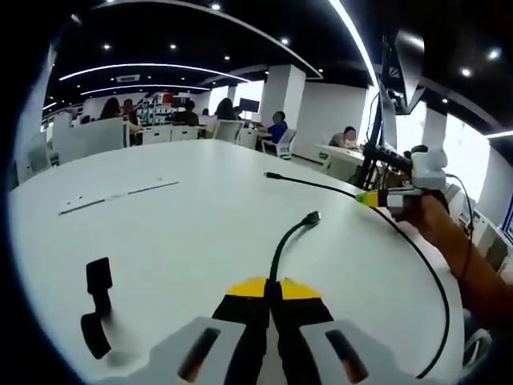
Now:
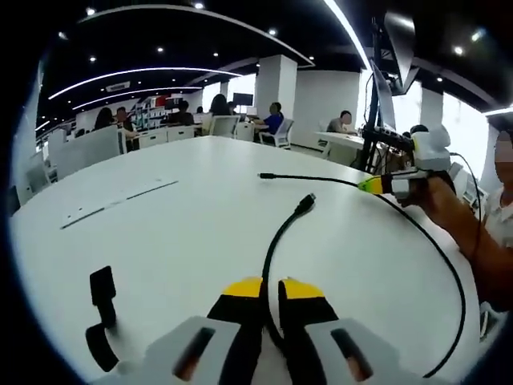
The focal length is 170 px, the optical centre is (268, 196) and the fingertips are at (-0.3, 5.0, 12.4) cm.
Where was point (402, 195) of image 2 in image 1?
[396, 209]
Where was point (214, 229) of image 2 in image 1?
[215, 232]
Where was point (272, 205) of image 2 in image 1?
[272, 213]
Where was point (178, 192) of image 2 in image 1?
[181, 192]
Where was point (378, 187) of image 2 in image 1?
[374, 200]
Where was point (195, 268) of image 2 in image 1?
[195, 267]
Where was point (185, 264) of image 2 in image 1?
[184, 262]
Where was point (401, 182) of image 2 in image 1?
[396, 197]
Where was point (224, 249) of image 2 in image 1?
[224, 251]
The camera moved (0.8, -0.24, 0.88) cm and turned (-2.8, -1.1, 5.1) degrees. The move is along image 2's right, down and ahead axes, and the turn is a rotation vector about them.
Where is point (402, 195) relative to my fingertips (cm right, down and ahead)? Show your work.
Same point in image 1: (396, 209)
Lens distortion: too large to triangulate
Depth by eye: about 21.4 cm
Right of the camera: about 22.2 cm
Down from the camera: about -0.3 cm
From the fingertips = (right, down, depth) - fingertips = (22.2, -0.3, 21.4) - (-0.3, 5.0, 12.4) = (22.5, -5.3, 9.0) cm
Between the fingers? no
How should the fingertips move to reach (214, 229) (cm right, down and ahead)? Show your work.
Same point in image 1: (215, 232)
Lens distortion: small
Without the rotation = (215, 232) rotated by (2.8, 1.1, -5.1) degrees = (222, 228)
Disparity in x = 222 - 214 = 8 px, too small to triangulate
Depth by eye: about 19.7 cm
Right of the camera: about -6.6 cm
Down from the camera: about 4.0 cm
From the fingertips = (right, down, depth) - fingertips = (-6.6, 4.0, 19.7) - (-0.3, 5.0, 12.4) = (-6.3, -1.0, 7.3) cm
Between the fingers? no
